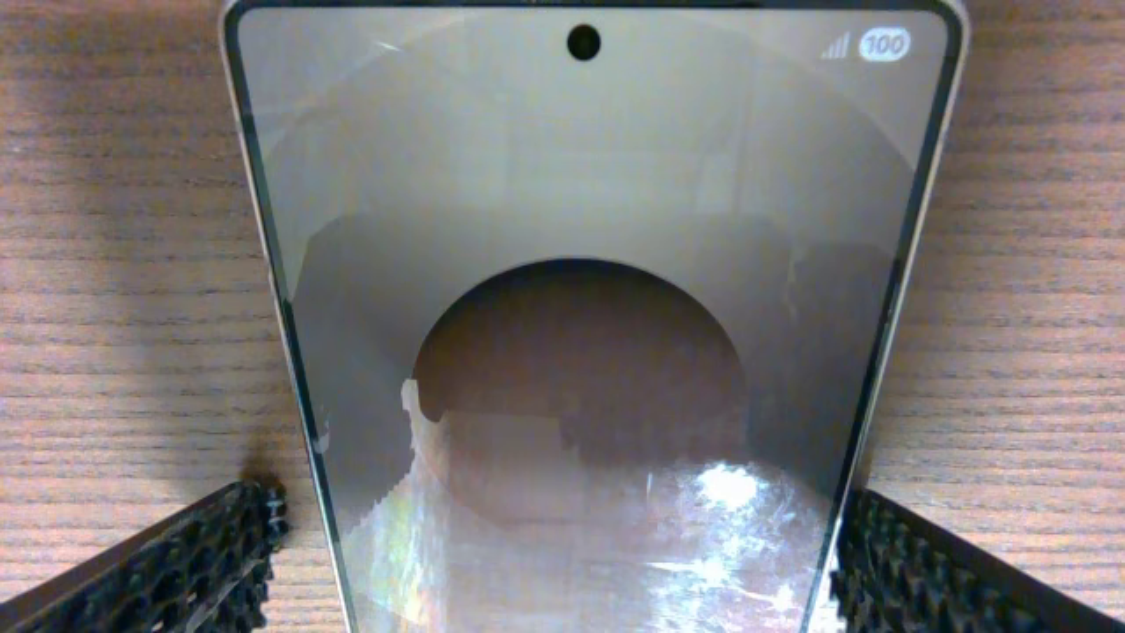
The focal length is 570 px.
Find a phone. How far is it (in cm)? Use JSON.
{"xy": [591, 194], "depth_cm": 6.8}
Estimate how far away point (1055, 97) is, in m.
0.070
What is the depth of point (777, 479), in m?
0.086
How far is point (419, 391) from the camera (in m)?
0.080
